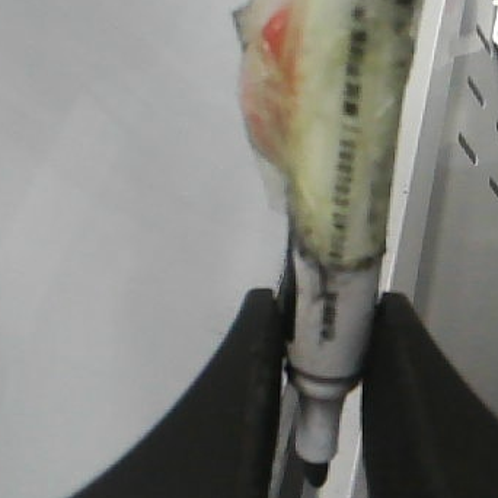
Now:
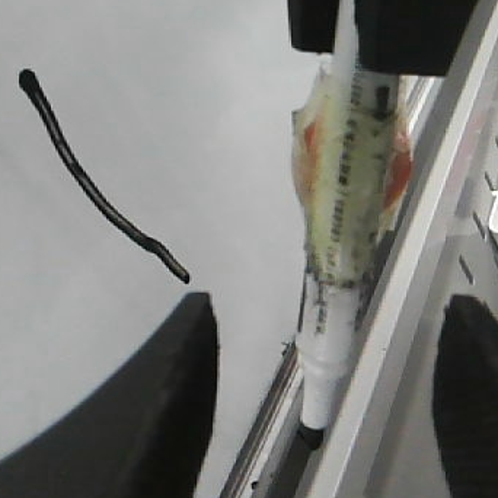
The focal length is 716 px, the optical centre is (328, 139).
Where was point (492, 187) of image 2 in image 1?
out of view
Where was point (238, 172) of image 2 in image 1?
[207, 10]
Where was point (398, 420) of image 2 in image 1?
[427, 261]
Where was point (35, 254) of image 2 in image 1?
out of view
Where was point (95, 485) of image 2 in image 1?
on the gripper
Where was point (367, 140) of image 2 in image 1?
moved
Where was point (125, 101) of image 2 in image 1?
out of view
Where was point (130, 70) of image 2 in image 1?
out of view
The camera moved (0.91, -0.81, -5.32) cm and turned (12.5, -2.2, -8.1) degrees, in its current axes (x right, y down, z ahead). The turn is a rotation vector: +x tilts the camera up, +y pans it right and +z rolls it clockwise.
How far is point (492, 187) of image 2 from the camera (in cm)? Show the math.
Match in image 1: out of view, so can't triangulate
Depth by eye ≈ 51.0 cm
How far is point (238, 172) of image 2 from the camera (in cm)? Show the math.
Match in image 1: (207, 10)
Lens distortion: small
Corrected for the turn = (207, 10) rotated by (-12.5, 2.2, 8.1) degrees = (245, 154)
Shift in y = 154 - 172 = -18 px
Pixels from centre = 154 - 139 = 15 px
Depth = (focal length × move down - pixels from centre × move ahead) / shift = (716 × (-0.81) - 15 × (-5.32)) / (-18) = (-579.96 - (-79.8)) / (-18) = -500.16 / (-18) = 27.8 cm
